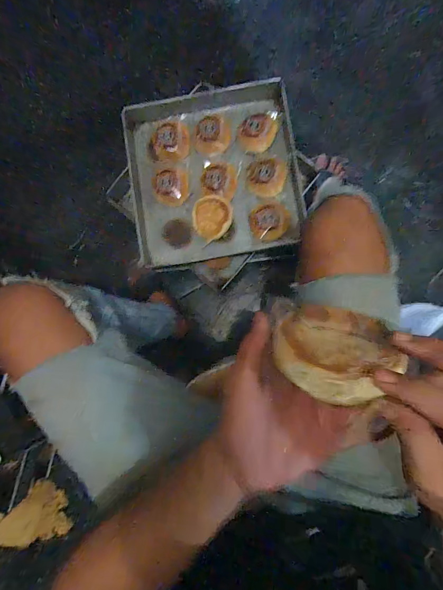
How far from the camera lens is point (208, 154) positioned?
0.79 m

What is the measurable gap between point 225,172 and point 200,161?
0.246 feet

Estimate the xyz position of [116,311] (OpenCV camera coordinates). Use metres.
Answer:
(-0.191, 0.030, 0.561)

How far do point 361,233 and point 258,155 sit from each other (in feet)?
1.49

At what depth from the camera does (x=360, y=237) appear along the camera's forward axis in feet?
1.43

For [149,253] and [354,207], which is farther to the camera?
[149,253]

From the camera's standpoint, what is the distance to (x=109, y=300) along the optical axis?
0.59m

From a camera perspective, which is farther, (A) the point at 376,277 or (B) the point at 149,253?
(B) the point at 149,253

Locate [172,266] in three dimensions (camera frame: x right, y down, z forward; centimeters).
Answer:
(-12.7, -7.5, 80.2)

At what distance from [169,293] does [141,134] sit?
0.42 meters

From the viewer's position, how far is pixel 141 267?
0.77 m

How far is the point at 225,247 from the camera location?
0.82m

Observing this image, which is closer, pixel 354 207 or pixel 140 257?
pixel 354 207

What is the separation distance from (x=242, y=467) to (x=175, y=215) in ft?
2.15

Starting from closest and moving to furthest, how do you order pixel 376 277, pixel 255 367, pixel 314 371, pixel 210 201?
pixel 314 371
pixel 255 367
pixel 376 277
pixel 210 201

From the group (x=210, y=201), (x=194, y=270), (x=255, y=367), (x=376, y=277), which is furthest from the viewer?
(x=194, y=270)

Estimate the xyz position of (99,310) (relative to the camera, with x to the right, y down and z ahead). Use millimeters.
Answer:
(-207, 26, 525)

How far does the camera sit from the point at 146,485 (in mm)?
379

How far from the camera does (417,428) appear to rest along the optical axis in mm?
200

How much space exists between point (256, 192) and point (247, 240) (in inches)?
4.75

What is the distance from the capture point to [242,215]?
0.79 metres

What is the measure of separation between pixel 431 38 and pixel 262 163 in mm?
465

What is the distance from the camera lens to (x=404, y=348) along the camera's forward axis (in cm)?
20.1
